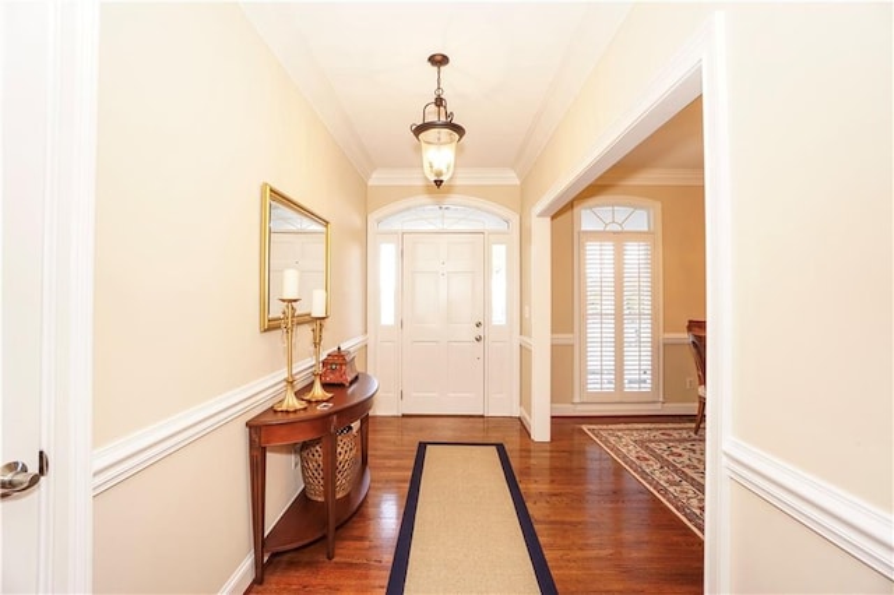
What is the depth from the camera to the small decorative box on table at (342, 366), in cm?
248.2
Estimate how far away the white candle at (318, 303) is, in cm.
209.6
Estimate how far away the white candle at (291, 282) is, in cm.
186.1
